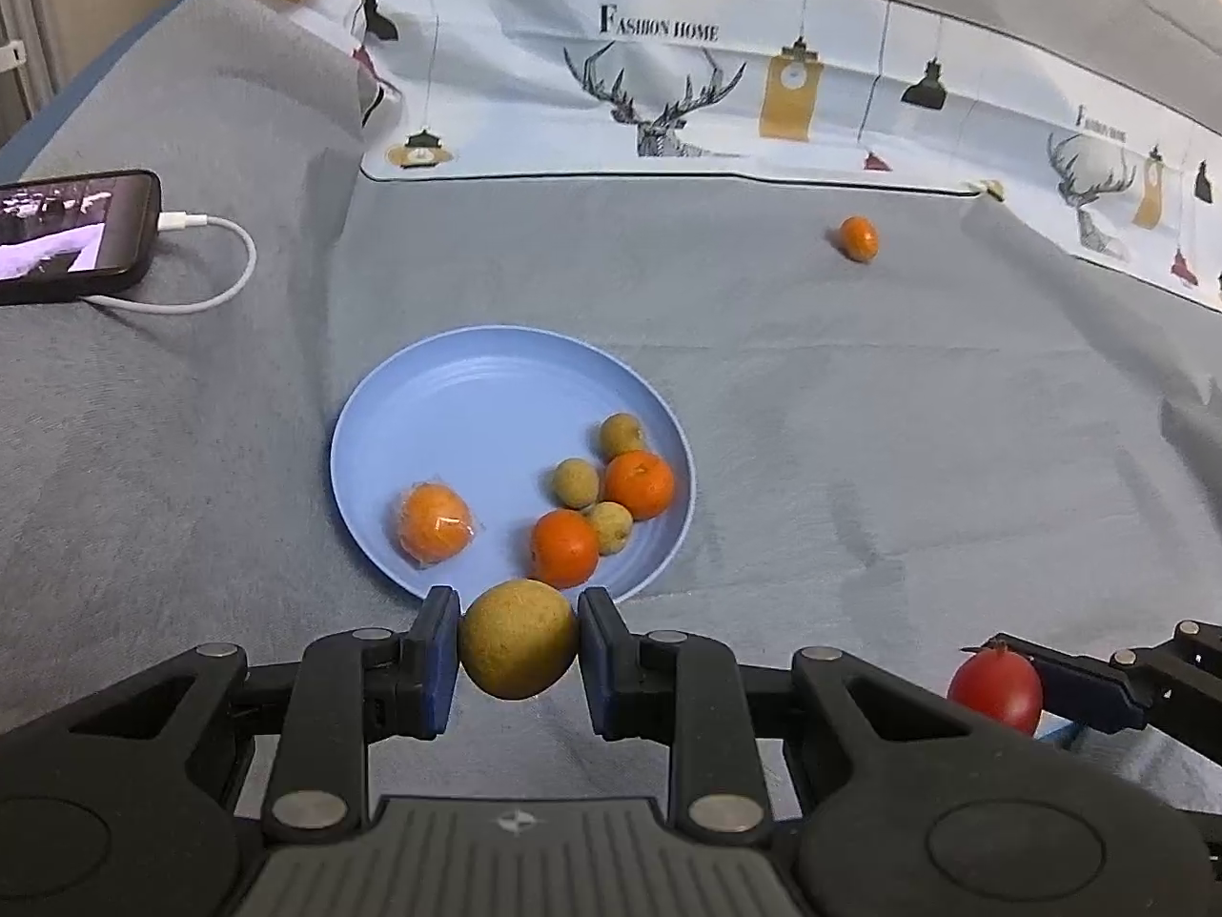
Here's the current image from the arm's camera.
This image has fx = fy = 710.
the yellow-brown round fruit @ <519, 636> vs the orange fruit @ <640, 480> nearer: The yellow-brown round fruit.
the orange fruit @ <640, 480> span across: 3.9 cm.
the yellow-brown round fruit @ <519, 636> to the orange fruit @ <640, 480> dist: 26.0 cm.
